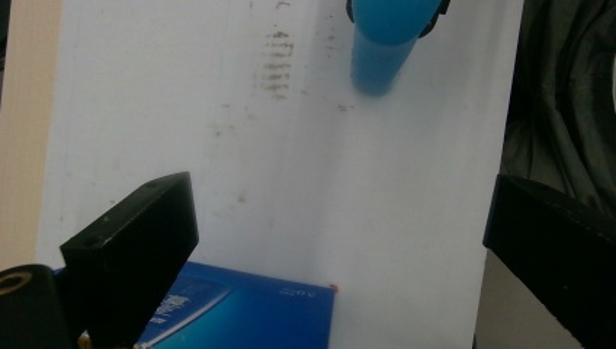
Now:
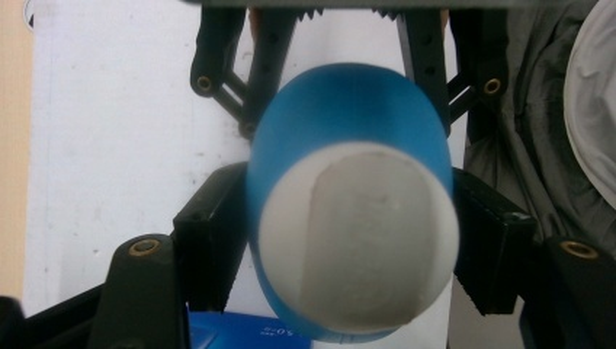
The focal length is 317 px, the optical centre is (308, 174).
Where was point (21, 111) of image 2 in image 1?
[47, 56]
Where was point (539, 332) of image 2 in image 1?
on the gripper
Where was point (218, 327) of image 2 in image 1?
[236, 283]
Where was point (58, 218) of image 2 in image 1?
[77, 166]
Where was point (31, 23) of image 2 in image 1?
out of view
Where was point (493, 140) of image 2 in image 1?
[529, 119]
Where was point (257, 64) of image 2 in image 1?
moved
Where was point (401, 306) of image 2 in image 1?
moved
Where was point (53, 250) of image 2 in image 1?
[69, 199]
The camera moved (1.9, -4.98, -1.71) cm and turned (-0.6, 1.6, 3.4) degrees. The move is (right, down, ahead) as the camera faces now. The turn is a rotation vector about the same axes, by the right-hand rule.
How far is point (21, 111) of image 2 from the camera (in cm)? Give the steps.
In image 1: (47, 56)
Lens distortion: small
Without the rotation = (47, 56) rotated by (0.6, -1.6, -3.4) degrees = (24, 66)
Disparity in y = 66 - 111 = -45 px
Pixels from centre = 66 - 174 = -108 px
Depth = (focal length * move down - pixels from centre * move ahead) / disparity = (317 * (-4.98) - (-108) * (-1.71)) / (-45) = (-1578.66 - 184.68) / (-45) = -1763.34 / (-45) = 39.2 cm
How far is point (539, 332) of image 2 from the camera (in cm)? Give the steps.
In image 1: it moves with the camera, so can't triangulate
Depth ~ 6.7 cm
